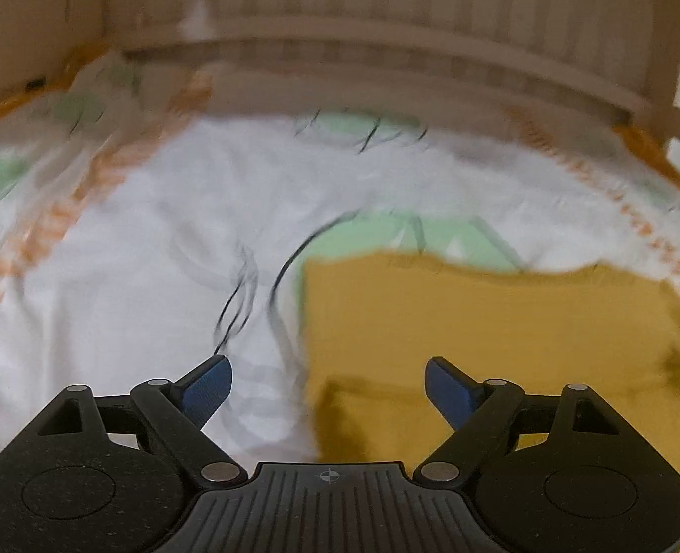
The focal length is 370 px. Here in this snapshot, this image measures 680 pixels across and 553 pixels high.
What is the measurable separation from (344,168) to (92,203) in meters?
0.33

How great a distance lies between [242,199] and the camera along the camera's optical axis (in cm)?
39.9

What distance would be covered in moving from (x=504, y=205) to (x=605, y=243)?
0.469 ft

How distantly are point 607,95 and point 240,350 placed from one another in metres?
1.25

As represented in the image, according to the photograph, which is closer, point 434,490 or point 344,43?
point 434,490

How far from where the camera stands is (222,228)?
349 mm

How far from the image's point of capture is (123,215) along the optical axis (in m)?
0.35

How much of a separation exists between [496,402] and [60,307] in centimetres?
29.7

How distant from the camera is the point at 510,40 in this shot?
2.727ft

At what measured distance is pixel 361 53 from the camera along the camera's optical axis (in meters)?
0.90

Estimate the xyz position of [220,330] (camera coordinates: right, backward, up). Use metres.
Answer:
(-0.081, -0.243, -0.037)

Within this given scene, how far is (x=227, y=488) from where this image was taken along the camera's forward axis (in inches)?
2.23

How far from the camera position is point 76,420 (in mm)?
73

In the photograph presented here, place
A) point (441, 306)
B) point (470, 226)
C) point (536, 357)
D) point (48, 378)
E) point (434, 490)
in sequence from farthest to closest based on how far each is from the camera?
1. point (470, 226)
2. point (441, 306)
3. point (536, 357)
4. point (48, 378)
5. point (434, 490)

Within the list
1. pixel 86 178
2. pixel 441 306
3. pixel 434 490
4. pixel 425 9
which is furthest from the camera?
pixel 425 9

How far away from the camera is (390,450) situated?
177 millimetres

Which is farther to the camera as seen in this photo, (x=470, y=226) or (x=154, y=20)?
(x=154, y=20)

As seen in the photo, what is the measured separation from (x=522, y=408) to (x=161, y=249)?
1.007 feet

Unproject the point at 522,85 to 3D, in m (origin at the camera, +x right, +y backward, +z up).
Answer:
(0.547, -0.902, 0.567)

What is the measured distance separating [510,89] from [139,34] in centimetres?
110.5

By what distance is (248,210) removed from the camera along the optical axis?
38.1cm

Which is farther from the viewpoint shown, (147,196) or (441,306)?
(147,196)

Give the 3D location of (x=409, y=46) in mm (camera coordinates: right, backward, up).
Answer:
(196, -868, 631)
